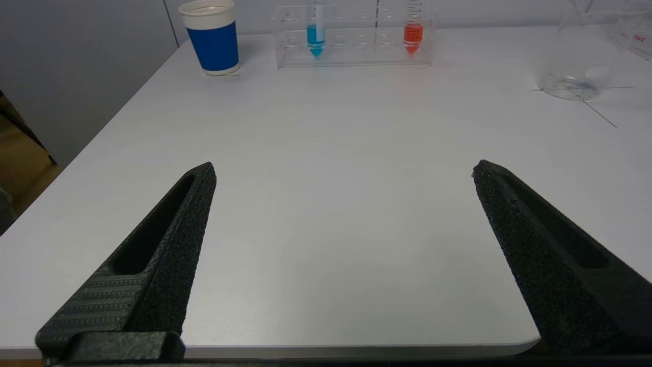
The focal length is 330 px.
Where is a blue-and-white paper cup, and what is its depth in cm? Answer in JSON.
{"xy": [209, 26], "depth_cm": 44.7}
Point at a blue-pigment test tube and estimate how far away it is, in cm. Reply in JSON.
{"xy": [316, 45], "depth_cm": 51.2}
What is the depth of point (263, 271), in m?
0.244
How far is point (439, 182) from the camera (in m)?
0.310
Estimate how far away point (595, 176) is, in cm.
30.8
